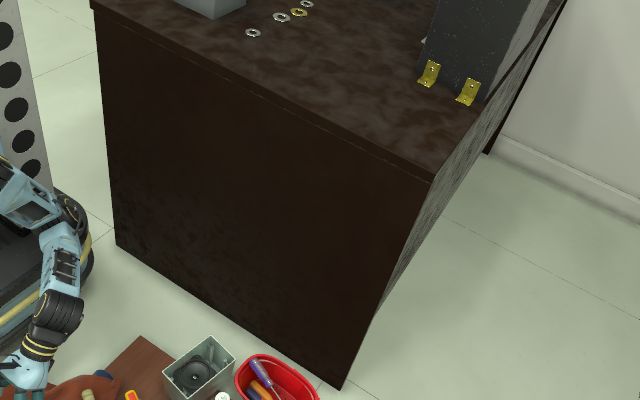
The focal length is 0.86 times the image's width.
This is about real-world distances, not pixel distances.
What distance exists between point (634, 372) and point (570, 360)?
20.8cm

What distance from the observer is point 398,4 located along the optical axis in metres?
1.429

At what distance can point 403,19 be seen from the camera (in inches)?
53.89

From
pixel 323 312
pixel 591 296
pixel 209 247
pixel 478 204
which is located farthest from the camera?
pixel 478 204

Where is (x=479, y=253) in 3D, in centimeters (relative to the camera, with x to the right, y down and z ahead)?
(56.3, 18.9, 195.1)

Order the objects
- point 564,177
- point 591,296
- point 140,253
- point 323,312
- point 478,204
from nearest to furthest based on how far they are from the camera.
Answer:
1. point 323,312
2. point 140,253
3. point 591,296
4. point 478,204
5. point 564,177

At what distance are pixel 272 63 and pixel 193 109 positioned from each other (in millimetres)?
203

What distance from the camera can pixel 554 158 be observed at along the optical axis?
2.297 meters

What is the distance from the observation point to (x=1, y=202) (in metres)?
1.010

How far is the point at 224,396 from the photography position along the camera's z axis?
3.941 feet

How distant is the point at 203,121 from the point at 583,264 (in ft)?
4.997

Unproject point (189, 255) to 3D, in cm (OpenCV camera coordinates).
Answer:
(-35.2, 15.0, 149.2)

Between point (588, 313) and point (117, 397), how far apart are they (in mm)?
1479

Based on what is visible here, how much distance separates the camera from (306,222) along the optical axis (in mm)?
1178

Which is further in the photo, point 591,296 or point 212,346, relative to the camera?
point 591,296

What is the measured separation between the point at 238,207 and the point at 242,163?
13.2cm

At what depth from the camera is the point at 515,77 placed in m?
1.694

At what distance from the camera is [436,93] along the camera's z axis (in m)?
1.139

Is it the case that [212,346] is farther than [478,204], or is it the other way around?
[478,204]

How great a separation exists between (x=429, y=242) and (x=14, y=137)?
131.9 cm

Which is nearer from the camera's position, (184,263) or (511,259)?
(184,263)

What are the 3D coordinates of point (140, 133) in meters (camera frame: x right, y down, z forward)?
(-0.426, -0.158, 1.312)

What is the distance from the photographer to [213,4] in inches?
45.73
